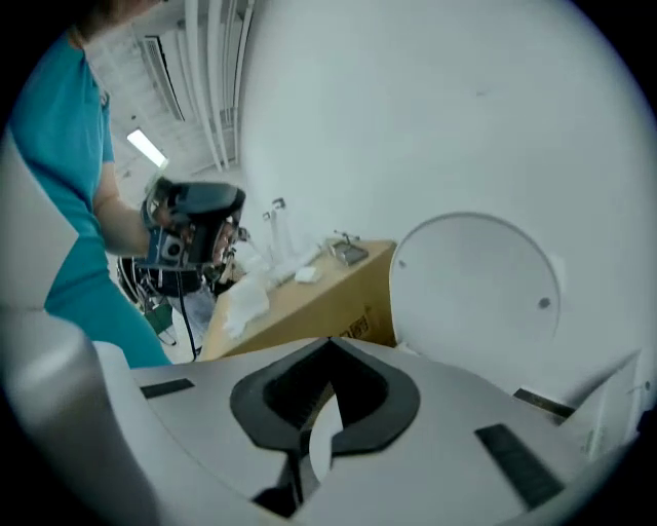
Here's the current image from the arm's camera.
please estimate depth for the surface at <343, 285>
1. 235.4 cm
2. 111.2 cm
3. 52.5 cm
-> 3.
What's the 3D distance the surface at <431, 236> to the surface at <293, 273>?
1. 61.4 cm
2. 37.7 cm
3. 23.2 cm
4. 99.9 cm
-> 1.
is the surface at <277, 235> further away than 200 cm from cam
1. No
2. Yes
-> 1.
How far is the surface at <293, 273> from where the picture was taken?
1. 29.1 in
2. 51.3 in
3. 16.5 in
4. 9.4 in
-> 1.
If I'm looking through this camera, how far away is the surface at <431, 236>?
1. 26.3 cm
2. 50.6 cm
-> 1.
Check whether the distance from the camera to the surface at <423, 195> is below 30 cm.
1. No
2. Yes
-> 1.
